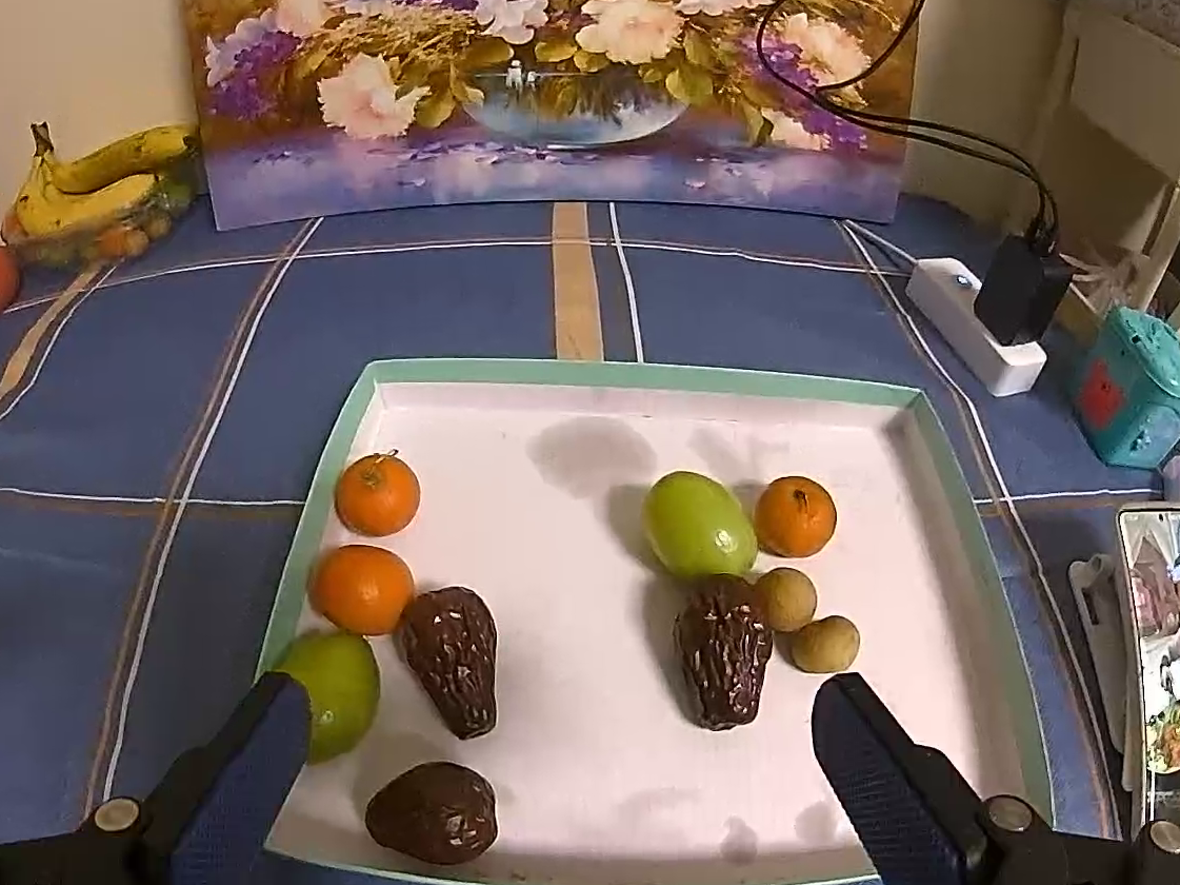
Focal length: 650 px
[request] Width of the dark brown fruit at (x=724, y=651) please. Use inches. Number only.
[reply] 1.4
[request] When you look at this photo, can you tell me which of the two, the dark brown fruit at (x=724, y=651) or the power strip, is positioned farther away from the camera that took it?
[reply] power strip
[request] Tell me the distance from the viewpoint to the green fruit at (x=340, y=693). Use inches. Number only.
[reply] 8.0
